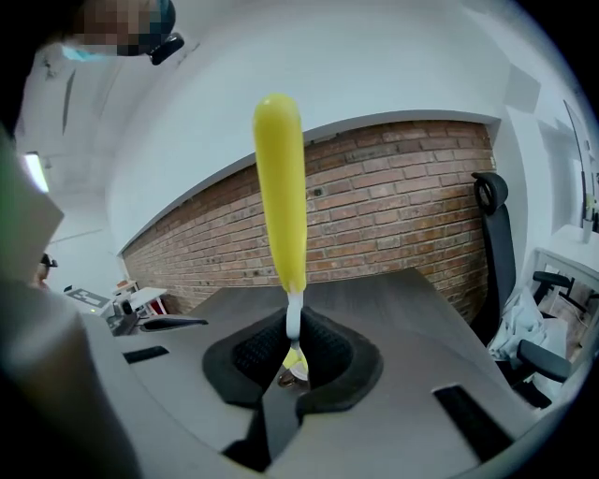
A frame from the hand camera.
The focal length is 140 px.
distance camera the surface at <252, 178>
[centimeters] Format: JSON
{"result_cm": 70.1}

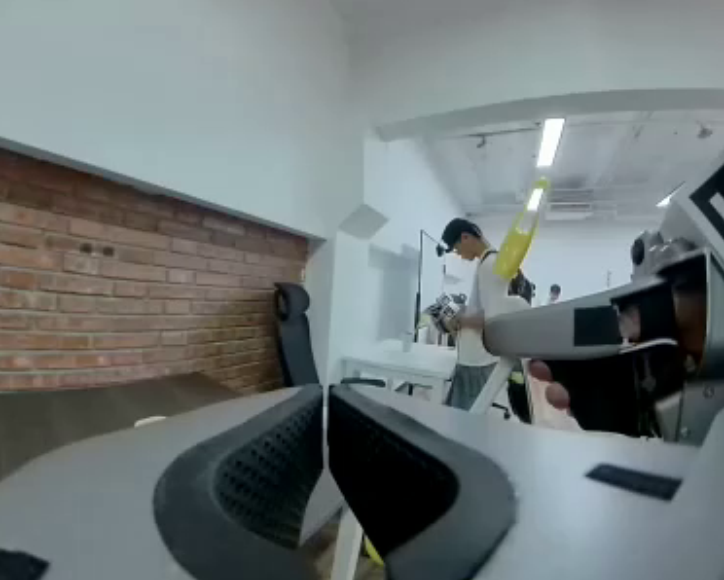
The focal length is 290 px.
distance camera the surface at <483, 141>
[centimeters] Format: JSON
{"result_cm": 335.5}

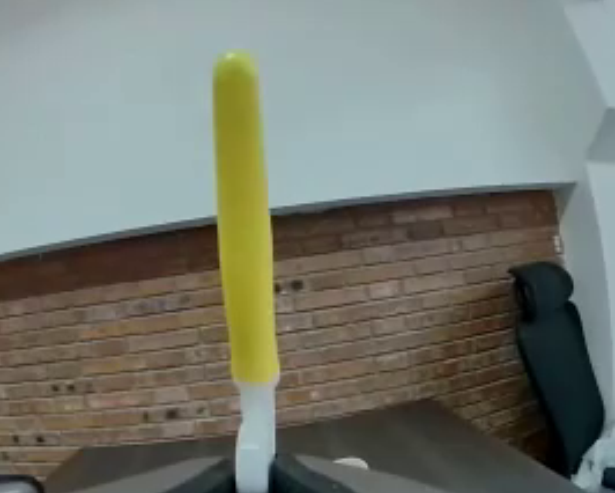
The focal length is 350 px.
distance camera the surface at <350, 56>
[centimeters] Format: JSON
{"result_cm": 108.7}

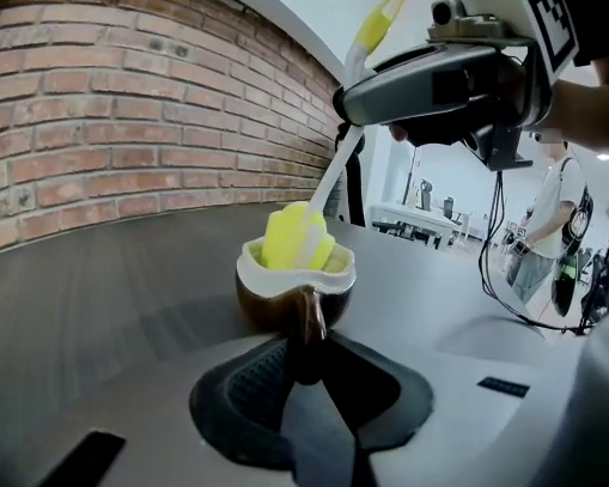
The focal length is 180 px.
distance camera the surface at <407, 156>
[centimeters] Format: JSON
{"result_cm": 232.9}

